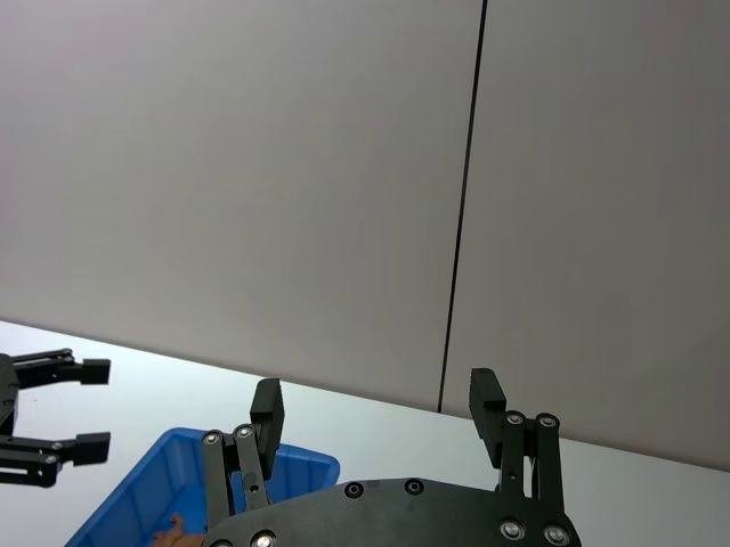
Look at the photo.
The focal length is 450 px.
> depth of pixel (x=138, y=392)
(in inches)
23 inches
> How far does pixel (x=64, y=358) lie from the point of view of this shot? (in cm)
33 centimeters
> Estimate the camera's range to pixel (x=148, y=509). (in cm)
40 centimeters
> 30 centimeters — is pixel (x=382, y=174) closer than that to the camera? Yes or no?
no
